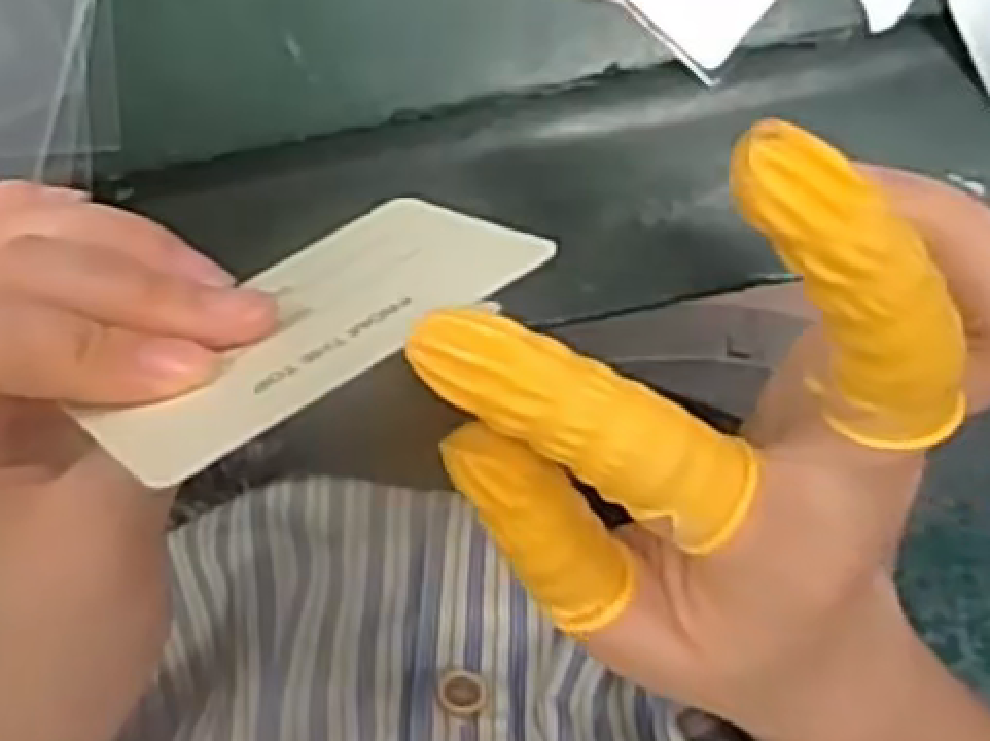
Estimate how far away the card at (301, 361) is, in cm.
24.2
